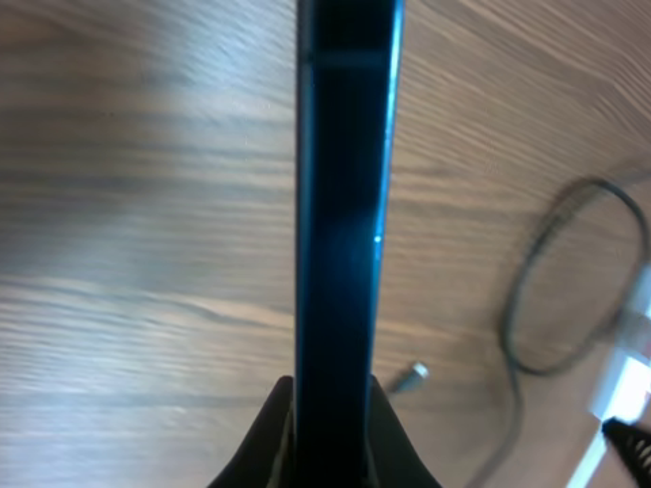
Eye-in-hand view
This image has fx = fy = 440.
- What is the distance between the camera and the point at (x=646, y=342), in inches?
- I'd estimate 18.3 in.
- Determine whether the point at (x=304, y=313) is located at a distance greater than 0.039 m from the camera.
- yes
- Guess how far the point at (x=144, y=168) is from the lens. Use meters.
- Roughly 0.224 m from the viewpoint.
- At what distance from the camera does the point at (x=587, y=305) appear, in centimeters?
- I'd estimate 44.9 cm.
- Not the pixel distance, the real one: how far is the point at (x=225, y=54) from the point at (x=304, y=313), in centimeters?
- approx 20.2 cm
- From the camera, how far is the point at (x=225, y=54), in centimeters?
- 22.1 cm, roughly.
